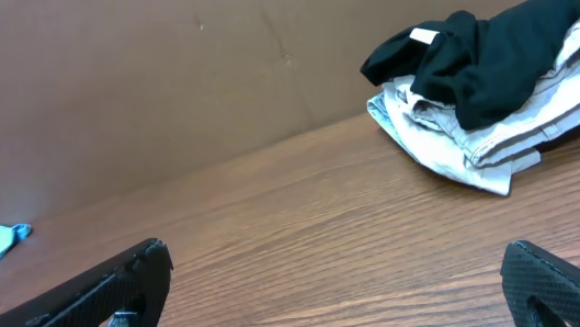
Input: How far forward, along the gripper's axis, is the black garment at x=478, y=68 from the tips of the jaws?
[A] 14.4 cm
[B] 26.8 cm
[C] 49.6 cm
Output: [B]
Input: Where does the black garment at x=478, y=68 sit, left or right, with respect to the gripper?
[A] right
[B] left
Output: [A]
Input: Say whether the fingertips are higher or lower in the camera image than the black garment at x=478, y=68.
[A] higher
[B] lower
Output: [B]
